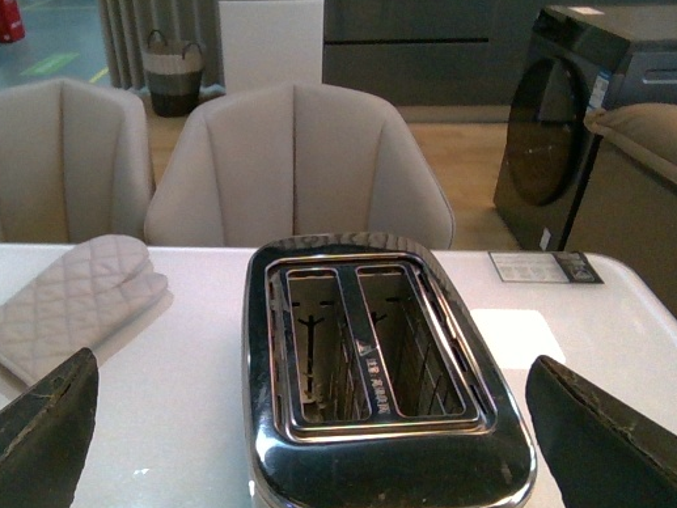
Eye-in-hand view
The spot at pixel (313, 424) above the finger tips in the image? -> No.
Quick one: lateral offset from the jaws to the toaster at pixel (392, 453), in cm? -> Just about 5.5 cm to the right.
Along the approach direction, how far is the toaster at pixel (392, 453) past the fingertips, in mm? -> The toaster at pixel (392, 453): 104 mm.
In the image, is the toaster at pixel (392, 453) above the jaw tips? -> No.
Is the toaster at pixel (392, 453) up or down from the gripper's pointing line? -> The gripper should go down.
